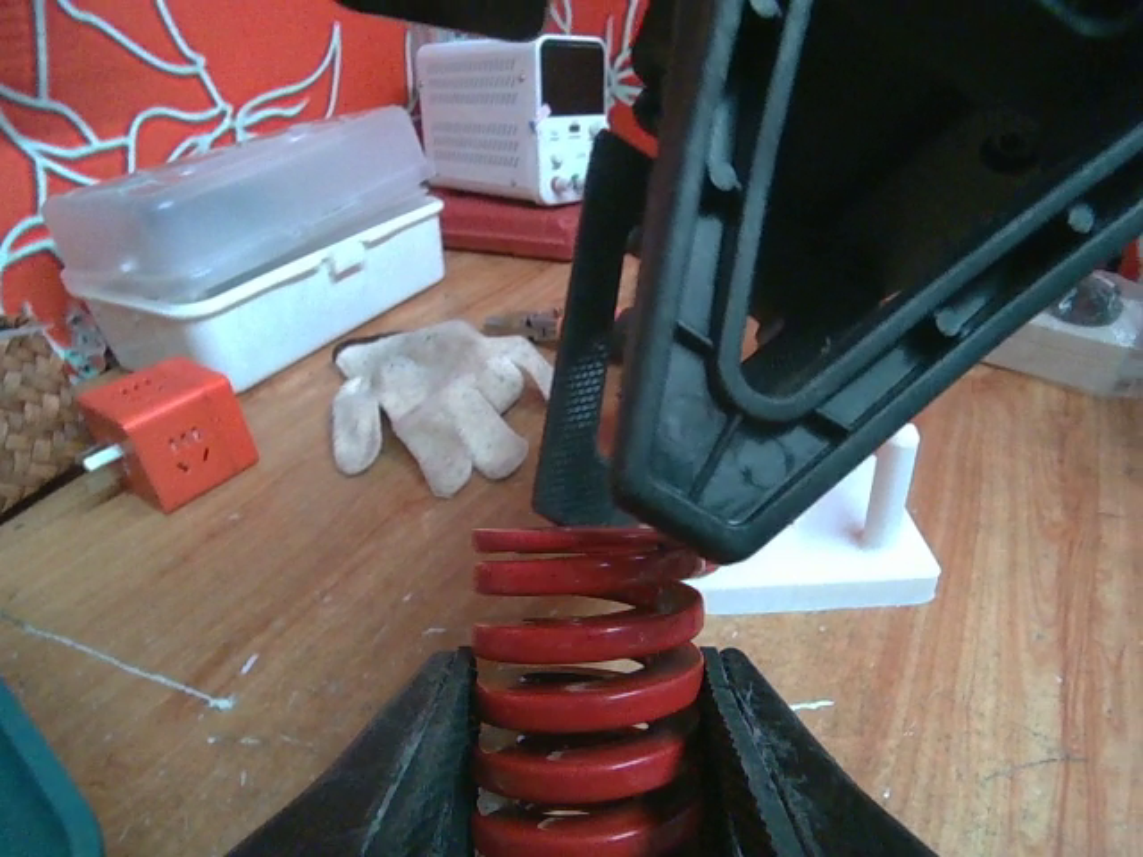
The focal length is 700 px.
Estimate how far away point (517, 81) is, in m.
0.62
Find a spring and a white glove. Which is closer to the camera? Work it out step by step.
Spring: pixel (593, 775), depth ≈ 7.0 cm
White glove: pixel (447, 379), depth ≈ 43.2 cm
Compare the depths: 7.0 < 43.2
Closer to the camera: spring
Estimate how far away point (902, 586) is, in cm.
28.1
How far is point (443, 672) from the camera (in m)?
0.08
